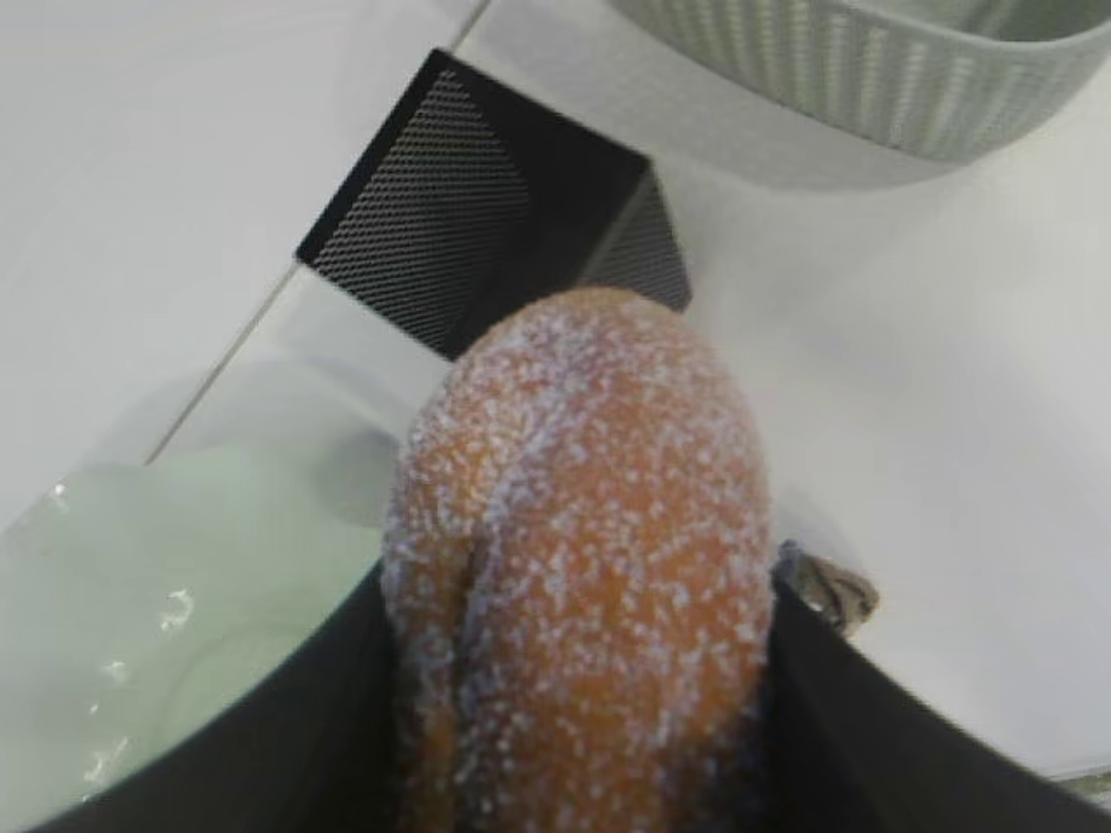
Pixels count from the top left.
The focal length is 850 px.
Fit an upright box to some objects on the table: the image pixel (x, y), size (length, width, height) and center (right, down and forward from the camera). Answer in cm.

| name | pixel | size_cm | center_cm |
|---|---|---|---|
| black mesh box | [476, 202] | [7.5, 7.0, 10.8] | [-0.9, -4.4, 27.2] |

